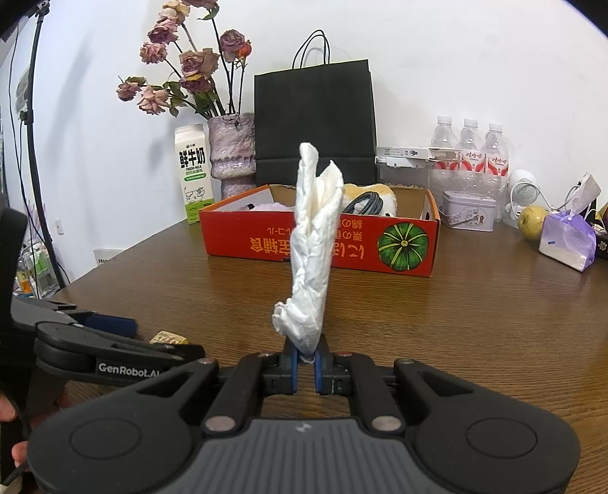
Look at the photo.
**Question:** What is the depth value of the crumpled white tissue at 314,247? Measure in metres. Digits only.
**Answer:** 0.097

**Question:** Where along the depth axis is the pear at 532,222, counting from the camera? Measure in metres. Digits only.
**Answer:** 0.382

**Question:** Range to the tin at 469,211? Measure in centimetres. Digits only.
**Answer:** 45.5

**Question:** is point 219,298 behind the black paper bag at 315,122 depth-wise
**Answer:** No

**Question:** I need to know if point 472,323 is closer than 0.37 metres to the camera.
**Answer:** Yes

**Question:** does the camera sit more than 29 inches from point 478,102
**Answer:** No

